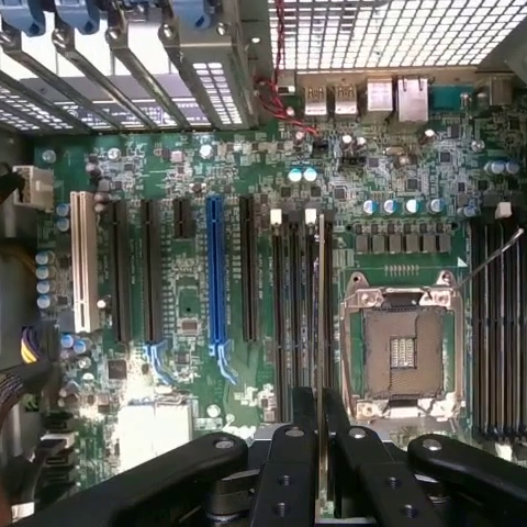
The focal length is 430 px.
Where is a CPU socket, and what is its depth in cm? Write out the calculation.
Location: (402, 351)
Edge pixels: (401, 286), (403, 415)
Size in pixels = sqrt((403 - 401)^2 + (415 - 286)^2) = 129 px
Real size: about 8.1 cm
Depth = focal length * real size / size in pixels = 430 * 8.1 / 129 = 27.0 cm
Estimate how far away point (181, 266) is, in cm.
27.3
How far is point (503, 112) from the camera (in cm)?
26.7
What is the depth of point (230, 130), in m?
0.27
